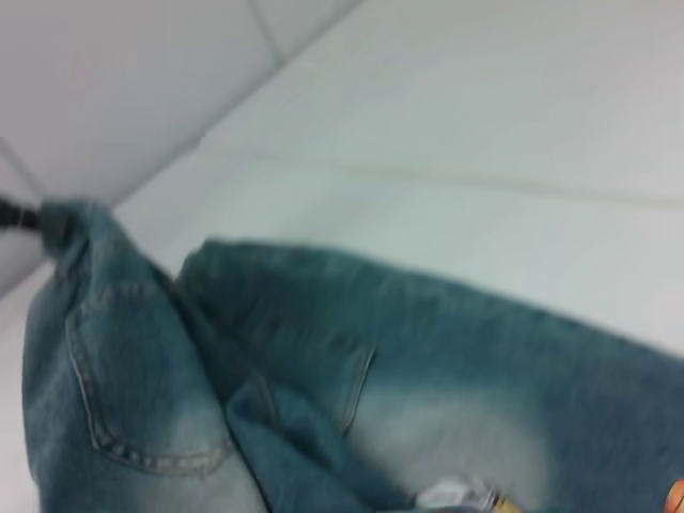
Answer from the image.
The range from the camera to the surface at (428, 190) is 56.3 cm.
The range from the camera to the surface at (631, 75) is 55.2 cm.
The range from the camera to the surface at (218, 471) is 36.0 cm.
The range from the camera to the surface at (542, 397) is 34.7 cm.
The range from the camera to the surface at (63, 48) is 79.5 cm.
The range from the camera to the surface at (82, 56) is 81.1 cm.
